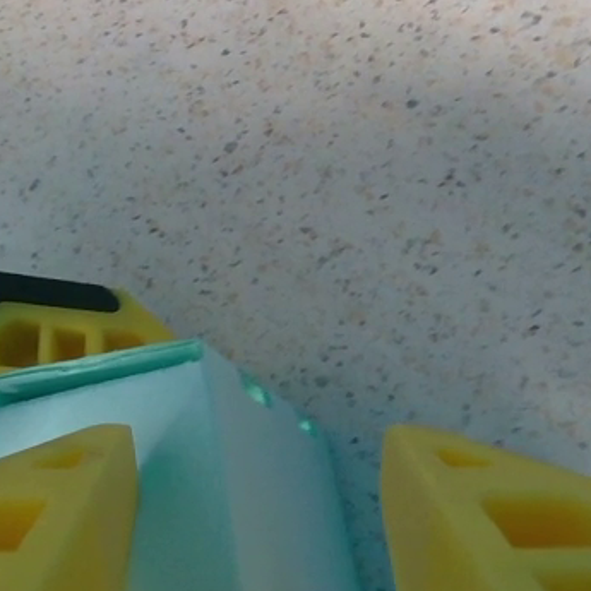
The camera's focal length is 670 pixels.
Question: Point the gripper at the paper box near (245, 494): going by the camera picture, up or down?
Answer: down

